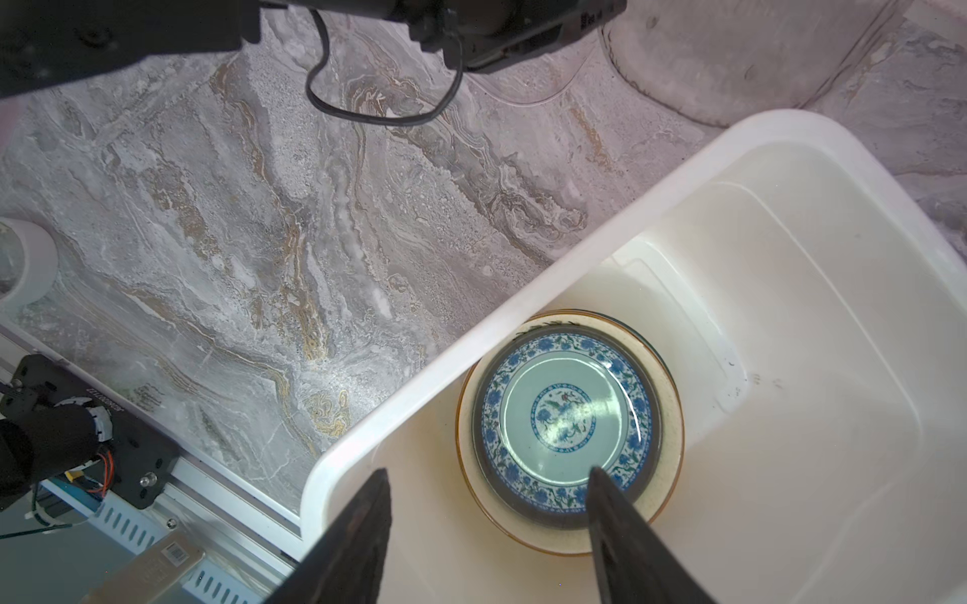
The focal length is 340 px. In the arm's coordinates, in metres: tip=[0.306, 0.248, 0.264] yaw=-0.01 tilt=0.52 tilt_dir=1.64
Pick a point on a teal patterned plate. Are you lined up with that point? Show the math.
Teal patterned plate: at (565, 419)
Going straight down, the gripper lands at: (495, 375)
Offset right in the image: about 0.058 m
Offset up in the image: about -0.035 m
Image right, in the arm's axes = (cos(yaw), sin(yaw)) = (cos(-0.01), sin(-0.01)) = (1.000, -0.010)
Image up, in the arm's axes = (-sin(yaw), cos(yaw)) = (0.010, 1.000)
Move = offset right * image right + offset up * image up = 0.058 * (1.000, -0.010) + (-0.035) * (0.010, 1.000) = (0.058, -0.036) m
New position = tip + move = (0.306, 0.248) + (0.058, -0.036) = (0.364, 0.212) m
Length of the move = sqrt(0.058^2 + (-0.036)^2) = 0.068 m
Lined up (within 0.02 m)? 0.068 >= 0.02, so no
